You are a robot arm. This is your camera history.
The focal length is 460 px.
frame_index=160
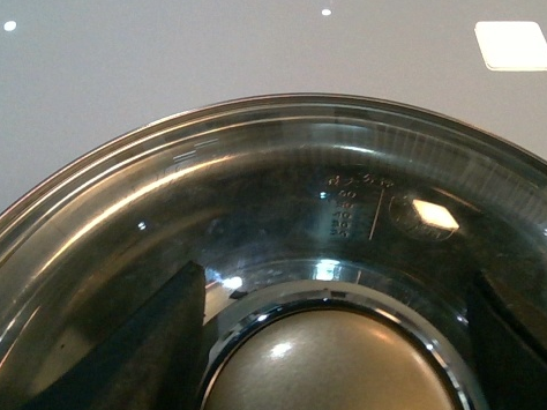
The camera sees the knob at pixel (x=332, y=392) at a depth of 3.2 in.
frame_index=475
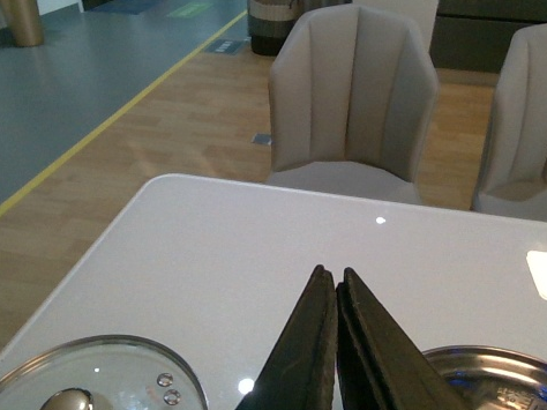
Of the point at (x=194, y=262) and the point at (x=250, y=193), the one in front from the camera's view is the point at (x=194, y=262).
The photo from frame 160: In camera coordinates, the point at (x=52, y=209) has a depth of 6.1 in.
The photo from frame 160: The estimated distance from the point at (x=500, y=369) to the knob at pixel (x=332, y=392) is 1.2 in.
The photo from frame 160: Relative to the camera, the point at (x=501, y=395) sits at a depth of 3.3 in.
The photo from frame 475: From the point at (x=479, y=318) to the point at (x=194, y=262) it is 15.4 in.
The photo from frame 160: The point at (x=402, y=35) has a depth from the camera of 16.6 in.
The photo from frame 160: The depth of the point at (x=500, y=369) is 3.3 in.
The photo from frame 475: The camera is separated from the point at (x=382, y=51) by 51.1 in.
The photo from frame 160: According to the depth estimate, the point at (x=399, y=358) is 3.3 in from the camera.
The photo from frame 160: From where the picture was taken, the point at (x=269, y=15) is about 17.5 in away.
